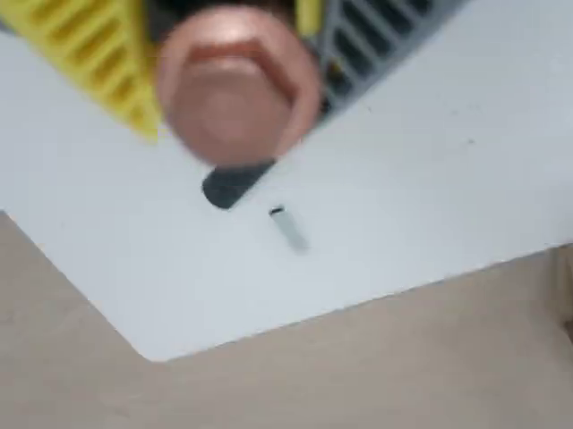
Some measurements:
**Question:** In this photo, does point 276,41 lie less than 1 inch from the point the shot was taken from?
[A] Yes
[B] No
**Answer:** B

